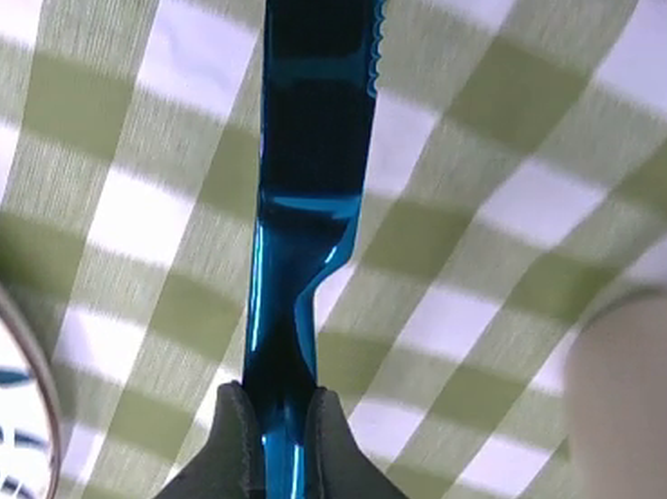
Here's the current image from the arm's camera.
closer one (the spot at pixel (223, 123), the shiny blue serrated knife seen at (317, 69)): The shiny blue serrated knife seen at (317, 69).
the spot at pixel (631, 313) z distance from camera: 22 centimeters.
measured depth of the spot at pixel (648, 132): 18 centimeters.
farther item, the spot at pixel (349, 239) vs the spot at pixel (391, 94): The spot at pixel (391, 94).
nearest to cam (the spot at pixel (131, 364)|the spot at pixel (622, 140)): The spot at pixel (622, 140).
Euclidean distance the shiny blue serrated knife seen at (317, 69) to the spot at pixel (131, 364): 14 centimeters.
